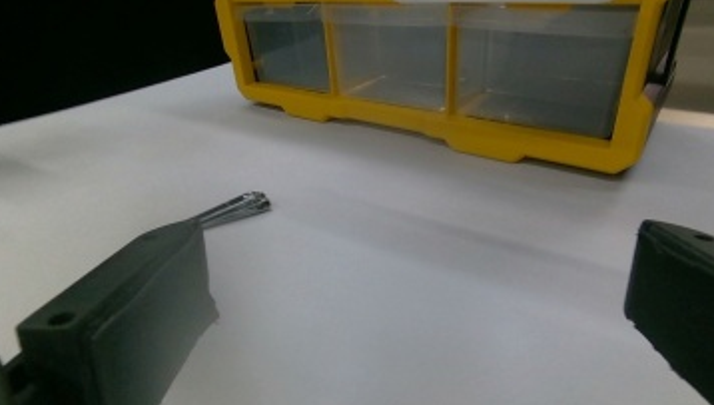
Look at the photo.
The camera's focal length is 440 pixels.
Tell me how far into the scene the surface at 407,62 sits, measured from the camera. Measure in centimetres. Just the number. 35.1
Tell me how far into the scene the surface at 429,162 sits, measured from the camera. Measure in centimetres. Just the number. 32.8
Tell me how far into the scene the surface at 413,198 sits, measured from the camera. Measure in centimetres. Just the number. 28.6
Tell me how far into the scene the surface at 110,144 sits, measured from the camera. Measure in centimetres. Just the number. 42.1
